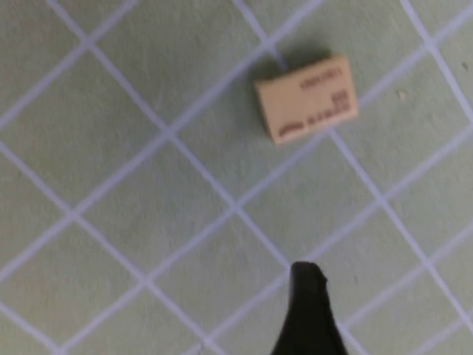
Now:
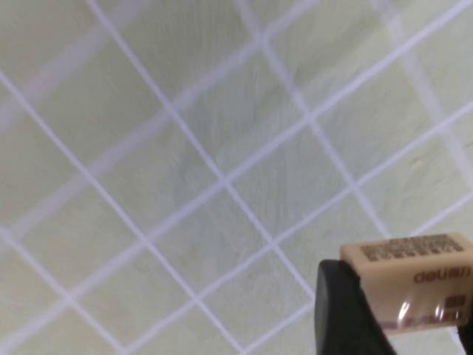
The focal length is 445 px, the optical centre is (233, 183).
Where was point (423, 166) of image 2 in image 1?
[412, 98]
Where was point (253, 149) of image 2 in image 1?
[200, 88]
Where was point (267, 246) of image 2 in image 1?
[229, 210]
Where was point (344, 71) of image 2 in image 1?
out of view
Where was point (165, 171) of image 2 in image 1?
[89, 124]
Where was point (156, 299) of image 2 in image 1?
[98, 282]
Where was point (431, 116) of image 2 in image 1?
[422, 34]
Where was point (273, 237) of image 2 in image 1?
[236, 200]
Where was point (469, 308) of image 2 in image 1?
moved
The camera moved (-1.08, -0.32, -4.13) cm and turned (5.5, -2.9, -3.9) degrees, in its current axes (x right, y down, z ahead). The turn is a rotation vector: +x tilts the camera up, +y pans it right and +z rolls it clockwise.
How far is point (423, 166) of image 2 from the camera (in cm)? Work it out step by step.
Match in image 1: (412, 98)
Lens distortion: small
With the camera's turn undone = (412, 98) rotated by (-5.5, 2.9, 3.9) degrees = (440, 153)
Parallax in x = 440 − 423 = 17 px
Pixels from centre = 440 − 233 = 207 px
Depth = (focal length × move right − pixels from centre × move ahead) / parallax = (445 × (-1.08) − 207 × (-4.13)) / 17 = (-480.6 − (-854.91)) / 17 = 374.31 / 17 = 22.0 cm
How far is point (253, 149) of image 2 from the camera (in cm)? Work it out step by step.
Match in image 1: (200, 88)
Lens distortion: small
With the camera's turn undone = (200, 88) rotated by (-5.5, 2.9, 3.9) degrees = (228, 131)
Parallax in x = 228 − 253 = -25 px
Pixels from centre = 228 − 233 = -5 px
Depth = (focal length × move right − pixels from centre × move ahead) / parallax = (445 × (-1.08) − (-5) × (-4.13)) / (-25) = (-480.6 − 20.65) / (-25) = -501.25 / (-25) = 20.1 cm
